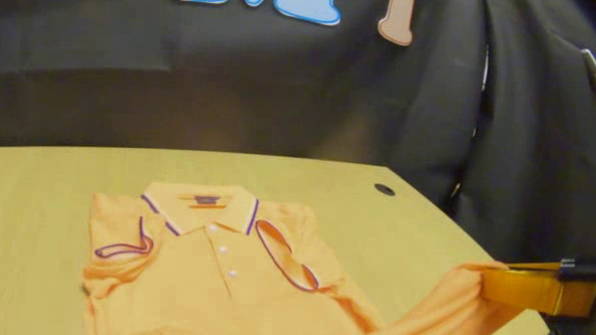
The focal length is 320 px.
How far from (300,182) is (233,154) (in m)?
0.17

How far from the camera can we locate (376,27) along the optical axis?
2.385 ft

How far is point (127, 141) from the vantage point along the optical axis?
613 millimetres

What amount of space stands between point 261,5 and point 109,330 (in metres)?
0.69

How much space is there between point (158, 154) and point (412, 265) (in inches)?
21.62

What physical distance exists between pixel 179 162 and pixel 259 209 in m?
0.23

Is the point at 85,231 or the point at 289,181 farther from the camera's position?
the point at 289,181

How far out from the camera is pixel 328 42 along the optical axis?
2.284 feet

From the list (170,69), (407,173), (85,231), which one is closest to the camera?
(85,231)

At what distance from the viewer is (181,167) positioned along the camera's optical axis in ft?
1.93

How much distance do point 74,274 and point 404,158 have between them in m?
0.90

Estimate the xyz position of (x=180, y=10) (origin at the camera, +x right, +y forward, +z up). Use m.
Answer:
(-0.198, 0.544, 0.370)

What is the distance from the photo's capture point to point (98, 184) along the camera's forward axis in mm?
450

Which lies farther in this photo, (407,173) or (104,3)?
(407,173)

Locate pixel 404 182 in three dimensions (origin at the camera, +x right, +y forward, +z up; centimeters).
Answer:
(30.7, 87.2, -3.7)

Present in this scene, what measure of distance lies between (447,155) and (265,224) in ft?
2.42

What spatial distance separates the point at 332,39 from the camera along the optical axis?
696 mm

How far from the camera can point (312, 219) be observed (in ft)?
1.62

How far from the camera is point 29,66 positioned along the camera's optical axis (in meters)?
0.45

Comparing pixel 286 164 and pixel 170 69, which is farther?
pixel 286 164

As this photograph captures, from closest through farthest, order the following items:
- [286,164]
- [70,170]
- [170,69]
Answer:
1. [70,170]
2. [170,69]
3. [286,164]

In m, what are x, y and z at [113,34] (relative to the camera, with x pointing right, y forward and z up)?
(-0.327, 0.505, 0.319)

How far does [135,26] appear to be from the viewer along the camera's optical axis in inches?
20.39
